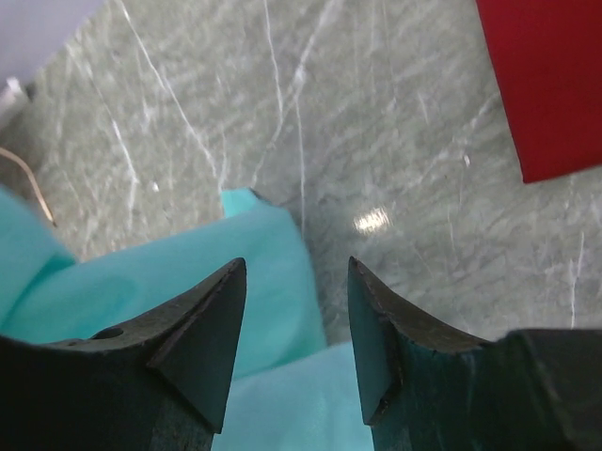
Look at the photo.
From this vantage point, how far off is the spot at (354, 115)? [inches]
13.8 inches

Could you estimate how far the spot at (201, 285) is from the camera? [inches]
4.5 inches

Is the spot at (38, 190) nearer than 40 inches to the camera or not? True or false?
true

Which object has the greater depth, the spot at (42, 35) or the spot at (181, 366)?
the spot at (42, 35)

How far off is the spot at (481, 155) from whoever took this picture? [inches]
11.9 inches

